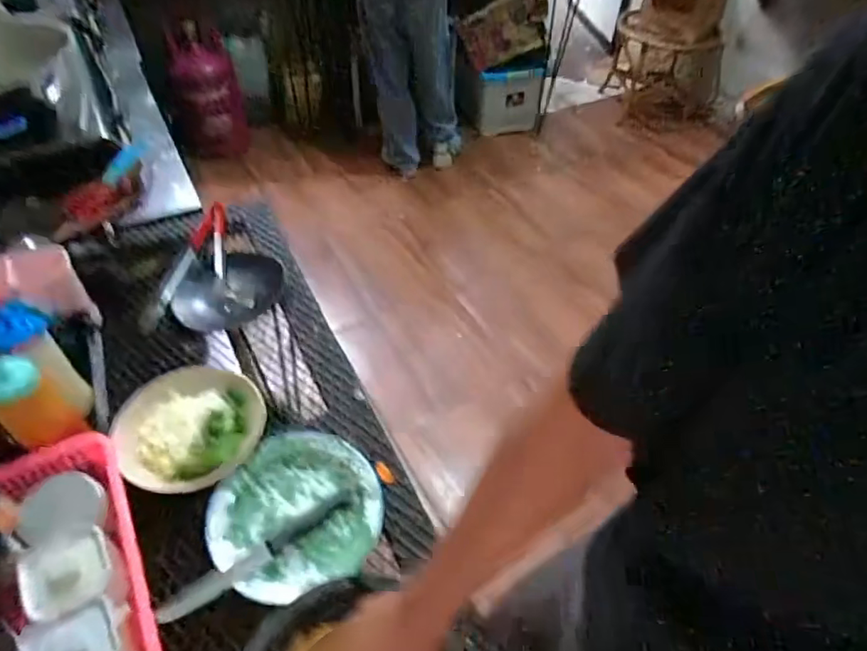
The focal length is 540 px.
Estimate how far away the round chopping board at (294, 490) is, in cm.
70.7
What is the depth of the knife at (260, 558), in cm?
67.2
